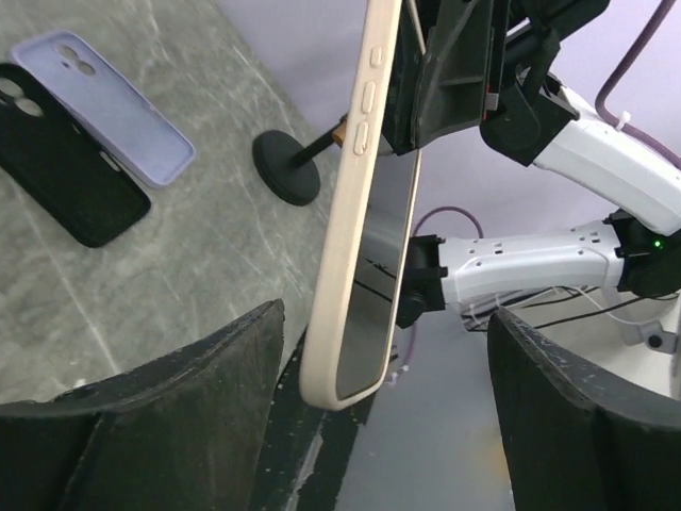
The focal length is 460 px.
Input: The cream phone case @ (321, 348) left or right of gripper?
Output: Left.
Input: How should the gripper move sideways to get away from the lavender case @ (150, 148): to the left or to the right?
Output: Right.
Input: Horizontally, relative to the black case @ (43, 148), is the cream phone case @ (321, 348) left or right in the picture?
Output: Right.
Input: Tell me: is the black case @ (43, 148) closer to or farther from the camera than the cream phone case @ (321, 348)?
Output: Farther.
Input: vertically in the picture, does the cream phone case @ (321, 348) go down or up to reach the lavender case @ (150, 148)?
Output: Up.
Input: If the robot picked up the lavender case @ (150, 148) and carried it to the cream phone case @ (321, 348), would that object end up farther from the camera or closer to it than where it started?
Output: Closer.
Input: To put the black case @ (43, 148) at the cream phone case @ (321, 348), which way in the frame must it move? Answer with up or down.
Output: Down.
